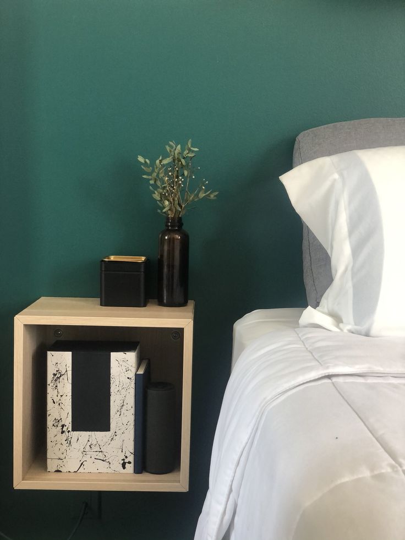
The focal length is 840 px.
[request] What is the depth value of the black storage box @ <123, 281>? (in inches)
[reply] 67.7 inches from the camera.
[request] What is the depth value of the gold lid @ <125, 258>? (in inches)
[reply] 70.7 inches from the camera.
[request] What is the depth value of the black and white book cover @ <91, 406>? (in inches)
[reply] 66.3 inches from the camera.
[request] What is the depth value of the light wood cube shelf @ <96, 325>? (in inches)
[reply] 66.9 inches from the camera.
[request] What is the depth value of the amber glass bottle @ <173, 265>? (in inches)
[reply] 68.3 inches from the camera.
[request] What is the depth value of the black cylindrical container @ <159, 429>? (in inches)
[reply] 67.1 inches from the camera.
